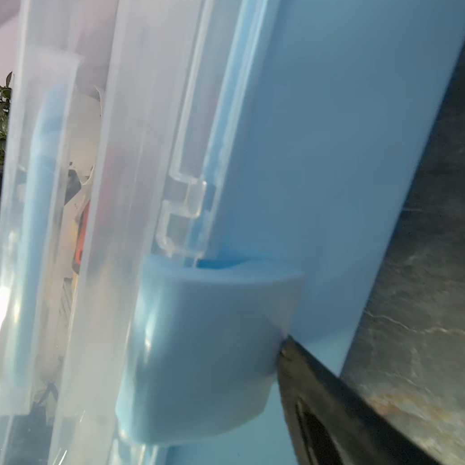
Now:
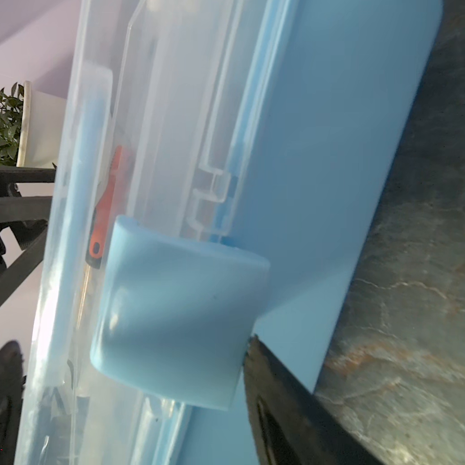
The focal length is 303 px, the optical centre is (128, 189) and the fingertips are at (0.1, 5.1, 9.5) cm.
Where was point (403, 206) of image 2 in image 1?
[444, 236]
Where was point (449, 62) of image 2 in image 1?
out of view
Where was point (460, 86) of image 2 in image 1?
out of view
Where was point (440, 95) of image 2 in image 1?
out of view
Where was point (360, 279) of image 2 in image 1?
[386, 317]
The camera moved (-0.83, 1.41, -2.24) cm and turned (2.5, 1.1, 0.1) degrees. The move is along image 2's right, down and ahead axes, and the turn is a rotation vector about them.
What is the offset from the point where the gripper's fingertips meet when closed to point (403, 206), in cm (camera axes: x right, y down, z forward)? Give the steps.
Same point in image 1: (444, 236)
Lens distortion: small
With the camera's turn undone = (444, 236) rotated by (-2.5, -1.1, -0.1) degrees = (435, 248)
Shift in y = 248 - 206 = 42 px
Pixels from centre = 248 - 189 = 59 px
Depth = (focal length * move down - pixels from centre * move ahead) / shift = (303 * 1.41 - 59 * (-2.24)) / 42 = (427.23 - (-132.16)) / 42 = 559.39 / 42 = 13.3 cm
Right of the camera = (x - centre x) * depth / focal length = (403 - 128) * 13.3 / 303 = 12.1 cm
Down from the camera = (y - centre y) * depth / focal length = (206 - 189) * 13.3 / 303 = 0.7 cm
From the fingertips = (right, down, depth) - fingertips = (12.1, 0.7, 13.3) - (0.1, 5.1, 9.5) = (12.0, -4.4, 3.8) cm
If I closed now, would that point be between the fingertips? no
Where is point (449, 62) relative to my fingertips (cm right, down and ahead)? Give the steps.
Same point in image 1: out of view, so can't triangulate
Depth ≈ 12.7 cm
Right of the camera ≈ 13.5 cm
Down from the camera ≈ -4.9 cm
From the fingertips = (right, down, depth) - fingertips = (13.5, -4.9, 12.7) - (0.1, 5.1, 9.5) = (13.4, -10.0, 3.2) cm
If I closed now, would that point be between the fingertips? no
